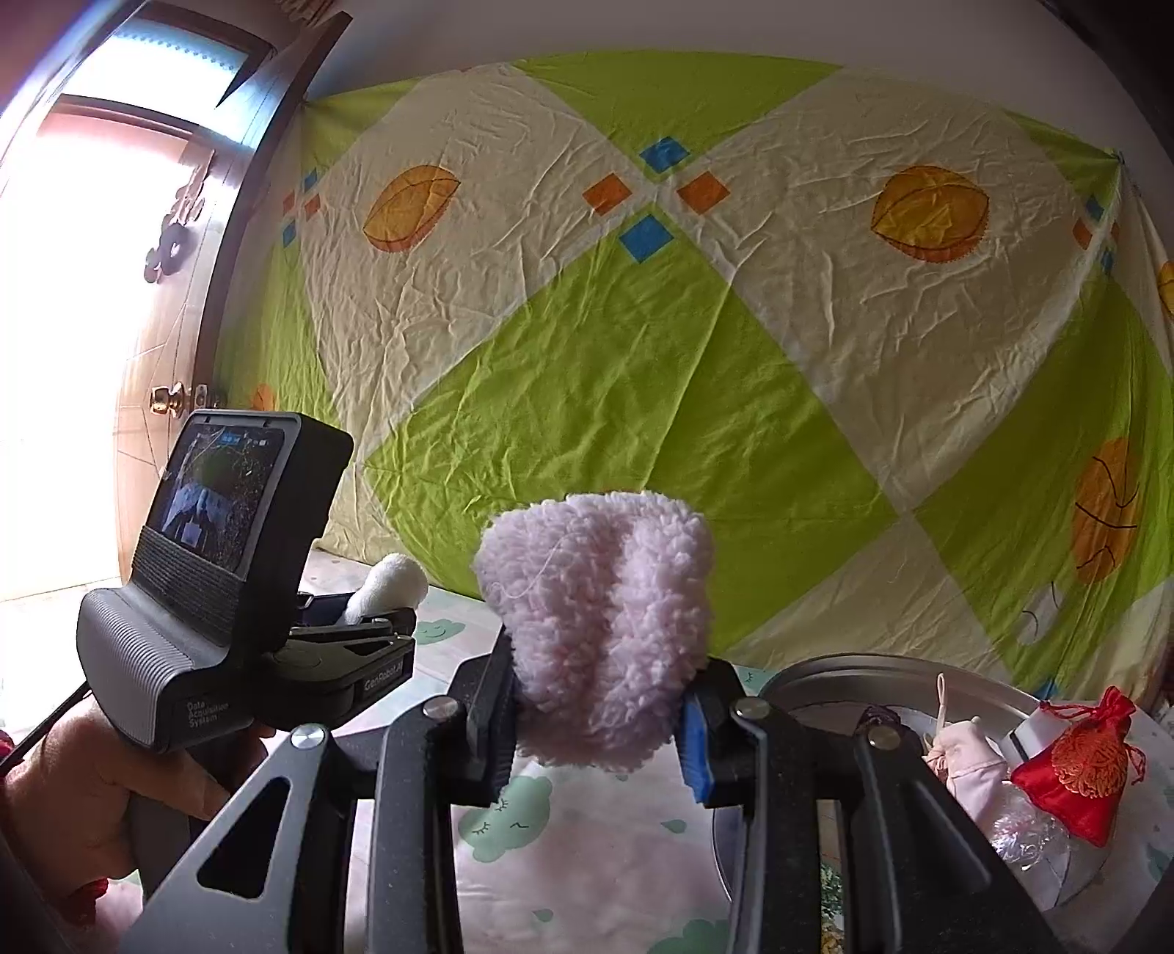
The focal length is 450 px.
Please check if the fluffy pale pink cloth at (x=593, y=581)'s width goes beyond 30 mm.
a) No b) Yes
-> b
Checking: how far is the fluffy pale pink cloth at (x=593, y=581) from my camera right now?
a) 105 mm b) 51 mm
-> a
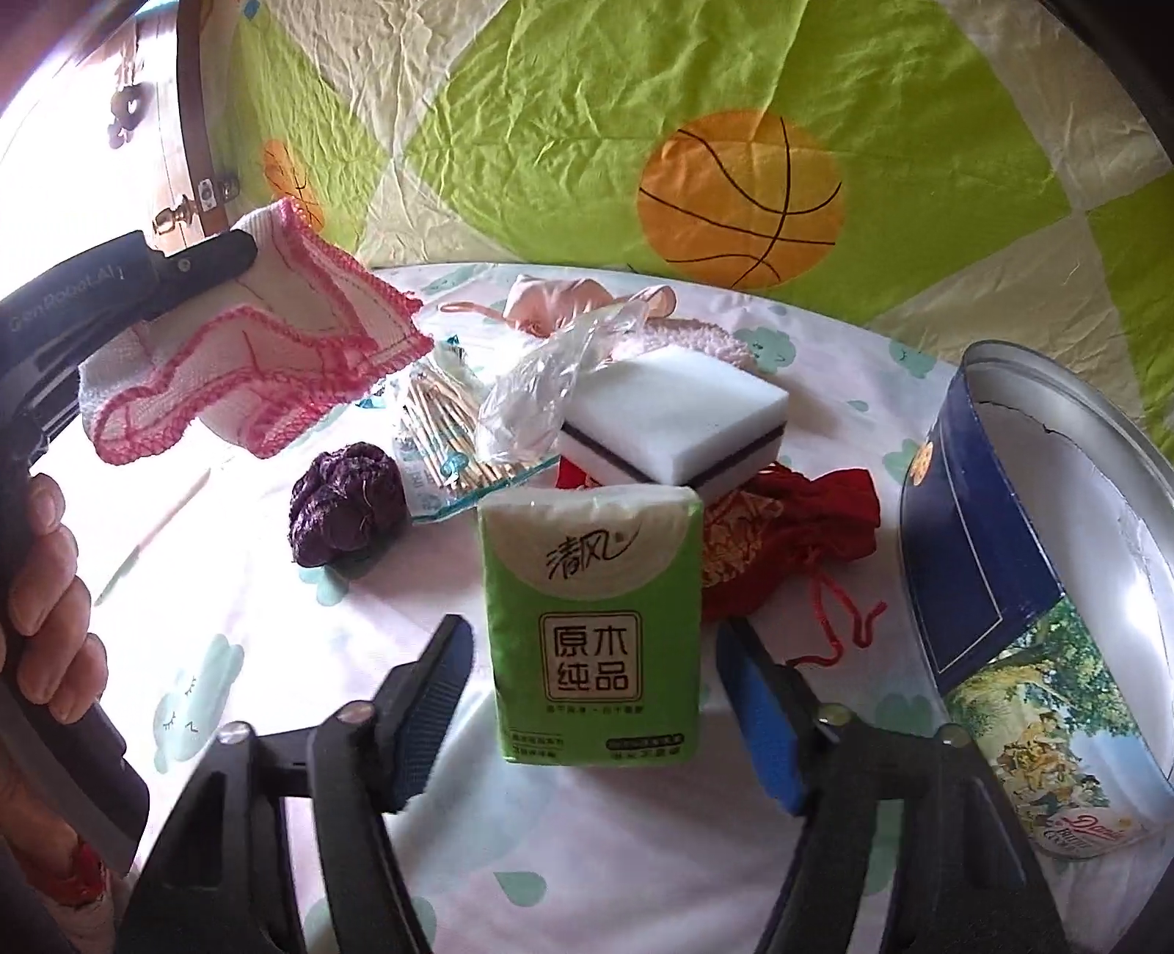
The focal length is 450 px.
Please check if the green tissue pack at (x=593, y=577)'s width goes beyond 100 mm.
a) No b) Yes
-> a
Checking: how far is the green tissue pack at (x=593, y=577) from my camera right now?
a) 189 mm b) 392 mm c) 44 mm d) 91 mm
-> d
